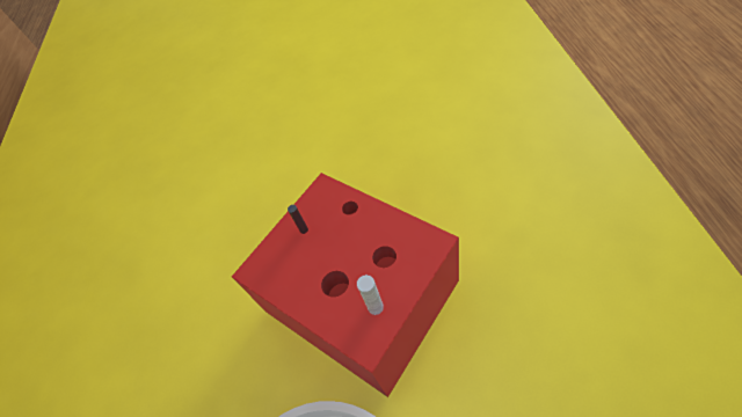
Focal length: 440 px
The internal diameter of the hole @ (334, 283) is 15mm.
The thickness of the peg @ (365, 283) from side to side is 8mm.
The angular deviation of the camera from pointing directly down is 35°.
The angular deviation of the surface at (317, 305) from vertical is 90°.
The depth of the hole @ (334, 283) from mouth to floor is 17mm.
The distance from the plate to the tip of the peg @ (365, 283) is 29mm.
